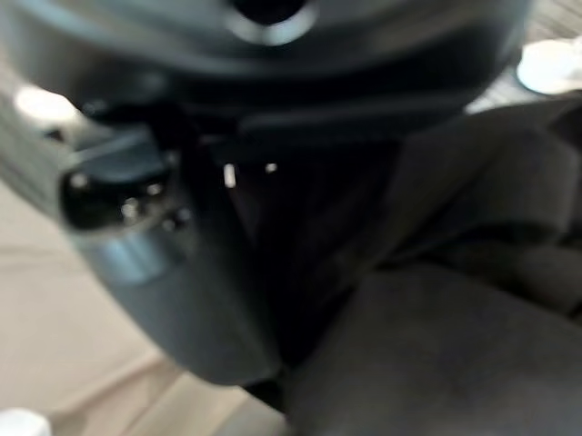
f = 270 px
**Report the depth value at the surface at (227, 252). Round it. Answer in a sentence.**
The camera is separated from the surface at (227, 252) by 0.07 m.

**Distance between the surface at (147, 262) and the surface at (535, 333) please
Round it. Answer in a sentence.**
distance from the surface at (147, 262) to the surface at (535, 333) is roughly 0.13 m

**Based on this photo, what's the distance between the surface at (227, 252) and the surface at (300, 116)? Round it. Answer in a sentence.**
Measured in 3D, the distance from the surface at (227, 252) to the surface at (300, 116) is 0.04 m.

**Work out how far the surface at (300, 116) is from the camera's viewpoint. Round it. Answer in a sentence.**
The picture puts the surface at (300, 116) at a depth of 0.06 m.

